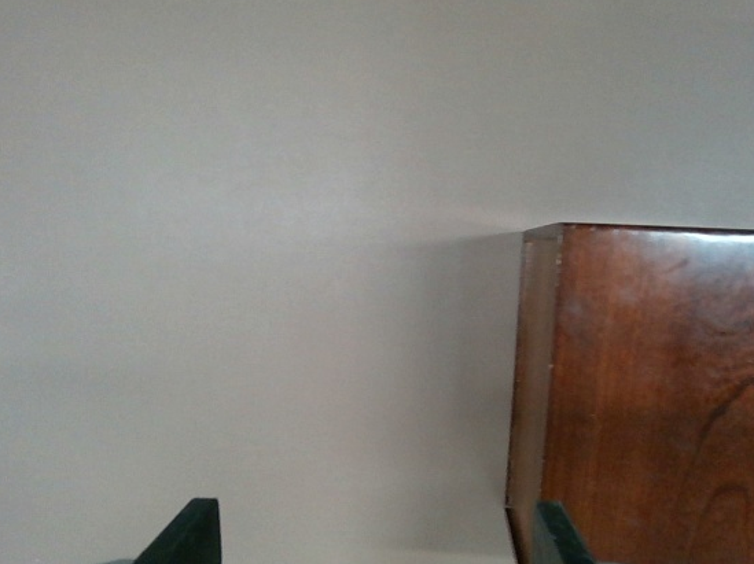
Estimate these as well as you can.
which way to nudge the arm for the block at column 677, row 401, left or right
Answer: Hmm, right.
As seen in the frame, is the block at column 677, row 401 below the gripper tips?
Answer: No.
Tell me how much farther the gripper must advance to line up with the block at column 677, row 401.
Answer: 259 mm in the pointing direction.
